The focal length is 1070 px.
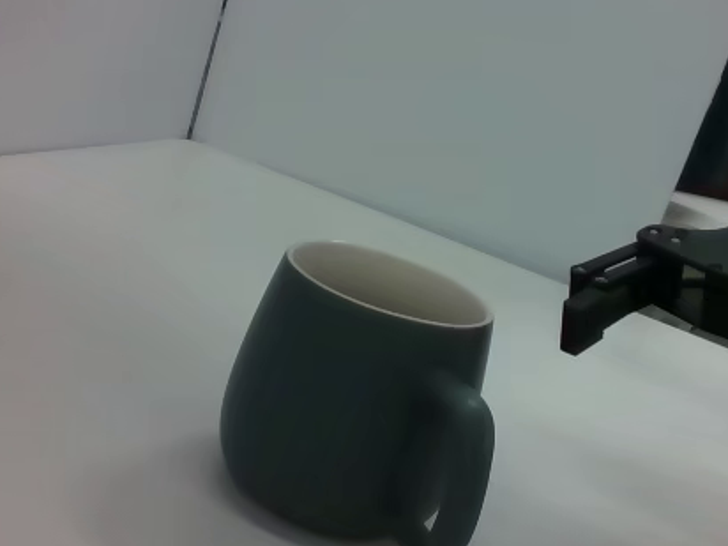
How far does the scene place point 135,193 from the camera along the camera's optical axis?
2.389 feet

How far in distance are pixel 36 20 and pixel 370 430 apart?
431mm

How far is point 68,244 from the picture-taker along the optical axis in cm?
59.4

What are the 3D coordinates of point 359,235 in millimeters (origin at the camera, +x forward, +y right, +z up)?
(798, -3, 28)

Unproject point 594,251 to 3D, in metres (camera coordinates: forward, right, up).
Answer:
(0.825, 0.176, 0.016)

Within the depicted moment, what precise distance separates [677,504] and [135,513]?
267 mm

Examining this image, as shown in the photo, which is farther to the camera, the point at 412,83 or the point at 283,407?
the point at 412,83

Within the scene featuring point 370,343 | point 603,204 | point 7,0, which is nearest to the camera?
point 370,343

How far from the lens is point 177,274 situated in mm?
601

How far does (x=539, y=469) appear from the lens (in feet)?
1.63

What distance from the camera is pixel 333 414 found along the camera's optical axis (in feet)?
1.20

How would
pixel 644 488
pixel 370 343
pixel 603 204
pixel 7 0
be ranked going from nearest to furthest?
pixel 370 343
pixel 644 488
pixel 7 0
pixel 603 204

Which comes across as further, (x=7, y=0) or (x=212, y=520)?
(x=7, y=0)

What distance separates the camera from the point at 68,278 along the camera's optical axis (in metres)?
0.55

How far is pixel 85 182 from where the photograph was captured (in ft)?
2.35

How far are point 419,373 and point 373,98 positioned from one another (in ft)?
1.74

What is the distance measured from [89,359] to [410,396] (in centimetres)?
16.7

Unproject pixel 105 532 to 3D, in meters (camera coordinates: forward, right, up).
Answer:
(0.349, -0.083, -0.083)

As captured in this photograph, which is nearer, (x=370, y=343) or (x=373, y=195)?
(x=370, y=343)

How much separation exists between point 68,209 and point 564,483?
34.1 cm

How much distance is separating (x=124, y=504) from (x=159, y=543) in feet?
0.08

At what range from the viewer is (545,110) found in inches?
32.13

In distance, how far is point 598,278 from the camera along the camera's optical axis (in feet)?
1.23
